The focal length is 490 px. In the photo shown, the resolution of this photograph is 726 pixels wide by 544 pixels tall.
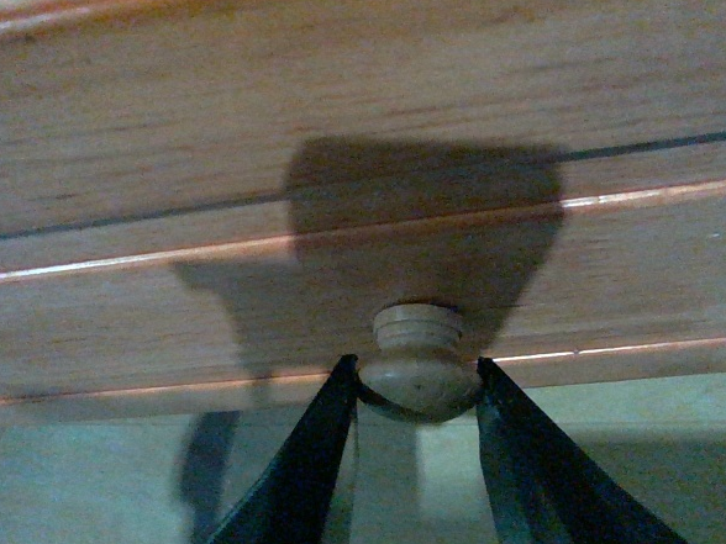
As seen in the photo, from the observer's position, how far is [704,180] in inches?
2.66

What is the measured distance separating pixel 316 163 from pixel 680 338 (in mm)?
105

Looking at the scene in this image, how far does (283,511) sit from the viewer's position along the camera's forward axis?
0.203 ft

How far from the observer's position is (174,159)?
0.063 metres

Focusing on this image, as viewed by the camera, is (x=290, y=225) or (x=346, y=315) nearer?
(x=290, y=225)

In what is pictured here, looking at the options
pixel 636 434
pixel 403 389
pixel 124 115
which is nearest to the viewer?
pixel 124 115

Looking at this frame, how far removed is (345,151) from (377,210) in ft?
0.038

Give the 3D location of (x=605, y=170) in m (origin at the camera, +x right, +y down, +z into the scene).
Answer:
(0.033, -0.014, 0.065)

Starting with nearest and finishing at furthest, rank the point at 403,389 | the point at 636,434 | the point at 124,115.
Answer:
1. the point at 124,115
2. the point at 403,389
3. the point at 636,434

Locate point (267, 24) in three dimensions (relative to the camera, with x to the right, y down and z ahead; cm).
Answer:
(-1.0, -2.7, 5.4)

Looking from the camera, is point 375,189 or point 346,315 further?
point 346,315

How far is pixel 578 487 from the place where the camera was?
65mm

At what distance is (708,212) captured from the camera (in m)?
0.072

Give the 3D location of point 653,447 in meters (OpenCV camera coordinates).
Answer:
(0.224, 0.135, 0.372)

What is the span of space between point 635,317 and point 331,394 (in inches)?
2.75

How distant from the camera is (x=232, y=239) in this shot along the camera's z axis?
7.7 centimetres

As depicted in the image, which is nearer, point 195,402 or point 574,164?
point 574,164

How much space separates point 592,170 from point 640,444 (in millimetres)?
390

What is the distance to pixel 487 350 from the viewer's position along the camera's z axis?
0.114m

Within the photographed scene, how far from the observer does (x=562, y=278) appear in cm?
8.7

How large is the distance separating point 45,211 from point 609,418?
422 millimetres

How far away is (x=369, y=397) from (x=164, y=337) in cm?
4.9

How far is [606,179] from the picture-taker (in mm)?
67
